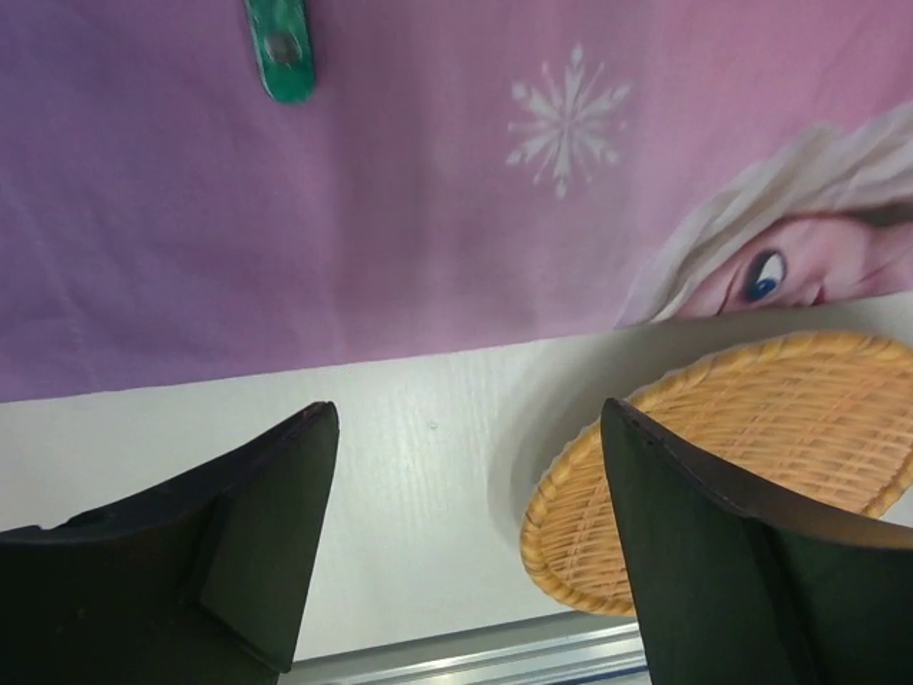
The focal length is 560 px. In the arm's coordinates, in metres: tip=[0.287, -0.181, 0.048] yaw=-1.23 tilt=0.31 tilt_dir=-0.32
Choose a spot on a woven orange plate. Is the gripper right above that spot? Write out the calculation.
Woven orange plate: pixel (809, 410)
Where the gripper would land: (447, 342)
Gap right in the picture ~ 0.142 m
Gap up in the picture ~ -0.048 m
Picture right, in the arm's axes = (cos(yaw), sin(yaw)) = (cos(-1.23), sin(-1.23)) = (0.334, -0.942)
Picture up, in the arm's axes = (-sin(yaw), cos(yaw)) = (0.942, 0.334)
Move = gap right * picture right + gap up * picture up = 0.142 * (0.334, -0.942) + (-0.048) * (0.942, 0.334) = (0.002, -0.150) m
Goal = tip + move = (0.287, -0.181) + (0.002, -0.150) = (0.289, -0.331) m
Length of the move = sqrt(0.002**2 + (-0.150)**2) = 0.150 m
Lined up (within 0.02 m)? 0.150 >= 0.02, so no
